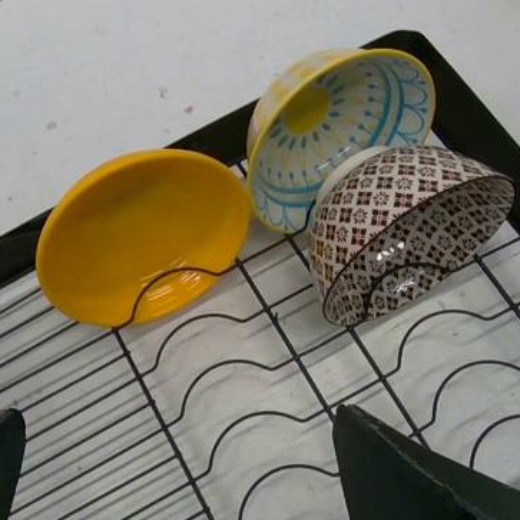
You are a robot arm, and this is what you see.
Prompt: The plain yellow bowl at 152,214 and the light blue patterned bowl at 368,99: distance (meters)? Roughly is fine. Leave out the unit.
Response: 0.15

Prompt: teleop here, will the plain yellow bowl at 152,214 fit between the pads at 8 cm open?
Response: No

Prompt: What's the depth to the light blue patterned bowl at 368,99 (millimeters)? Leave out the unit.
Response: 345

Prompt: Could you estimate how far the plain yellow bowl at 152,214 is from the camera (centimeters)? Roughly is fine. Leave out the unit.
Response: 33

